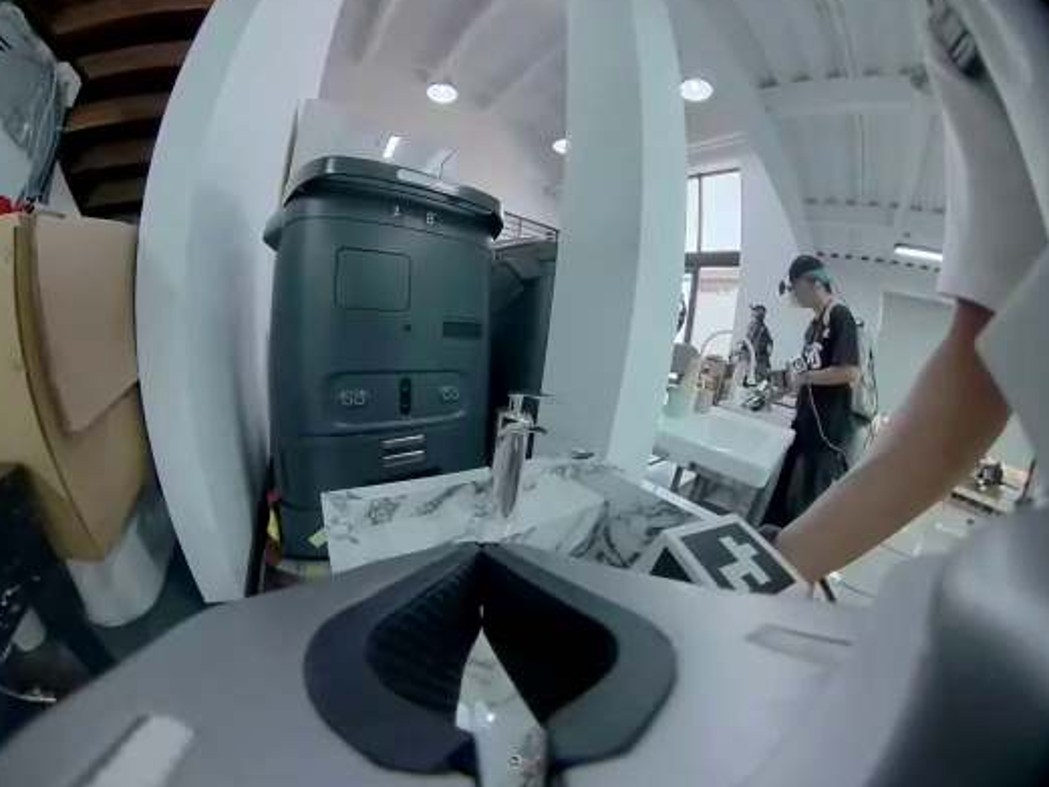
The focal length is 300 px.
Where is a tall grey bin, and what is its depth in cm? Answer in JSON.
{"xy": [381, 333], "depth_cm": 61.6}
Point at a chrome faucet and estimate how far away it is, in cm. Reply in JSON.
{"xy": [506, 461], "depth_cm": 37.7}
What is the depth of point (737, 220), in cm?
389.6
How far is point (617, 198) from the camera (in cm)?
53.6
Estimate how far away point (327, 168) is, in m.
0.439
